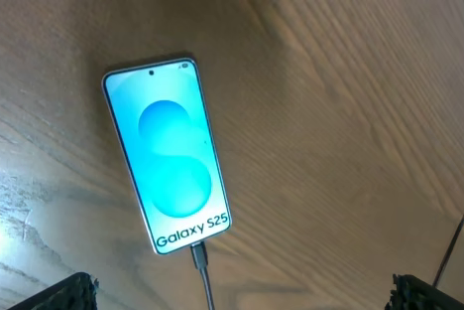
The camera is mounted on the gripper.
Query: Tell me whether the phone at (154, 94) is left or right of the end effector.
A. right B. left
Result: B
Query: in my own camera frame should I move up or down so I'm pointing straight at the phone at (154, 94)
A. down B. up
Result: B
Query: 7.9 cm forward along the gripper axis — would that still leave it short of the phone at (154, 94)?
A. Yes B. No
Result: A
